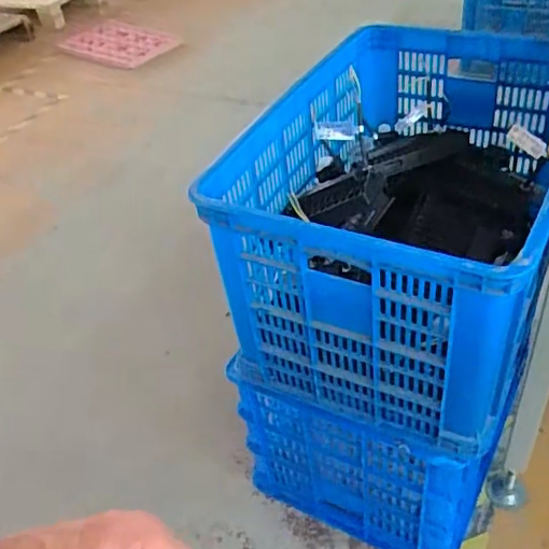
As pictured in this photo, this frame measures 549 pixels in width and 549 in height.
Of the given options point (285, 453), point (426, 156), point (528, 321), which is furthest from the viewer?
point (285, 453)

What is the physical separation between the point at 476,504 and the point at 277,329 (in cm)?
61.1

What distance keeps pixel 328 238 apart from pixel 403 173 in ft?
1.083

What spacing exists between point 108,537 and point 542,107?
108.5cm

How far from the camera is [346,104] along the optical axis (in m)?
1.097

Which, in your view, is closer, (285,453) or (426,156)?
(426,156)

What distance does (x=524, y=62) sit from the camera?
40.66 inches

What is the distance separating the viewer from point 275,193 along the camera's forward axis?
0.954 meters

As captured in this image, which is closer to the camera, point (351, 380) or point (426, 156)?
point (351, 380)

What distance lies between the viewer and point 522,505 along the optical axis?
1115 millimetres

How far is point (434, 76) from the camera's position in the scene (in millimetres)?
1100

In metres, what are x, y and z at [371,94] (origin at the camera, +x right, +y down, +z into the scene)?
(0.191, -0.351, 1.173)

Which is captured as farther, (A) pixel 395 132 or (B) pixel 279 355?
(A) pixel 395 132

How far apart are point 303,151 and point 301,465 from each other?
54.6 centimetres

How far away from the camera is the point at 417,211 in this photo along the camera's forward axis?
892mm

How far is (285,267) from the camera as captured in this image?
2.467 feet

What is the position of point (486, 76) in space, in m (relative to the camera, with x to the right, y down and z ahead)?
(0.382, -0.356, 1.074)

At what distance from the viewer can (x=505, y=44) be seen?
1025 mm

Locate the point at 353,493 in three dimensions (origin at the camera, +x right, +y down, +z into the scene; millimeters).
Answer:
(139, 384, 1037)

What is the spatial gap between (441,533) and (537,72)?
811 millimetres

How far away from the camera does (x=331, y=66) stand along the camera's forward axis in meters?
1.039

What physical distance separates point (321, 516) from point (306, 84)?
0.784m

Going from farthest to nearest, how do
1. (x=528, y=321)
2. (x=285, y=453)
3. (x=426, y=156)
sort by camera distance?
(x=285, y=453)
(x=426, y=156)
(x=528, y=321)
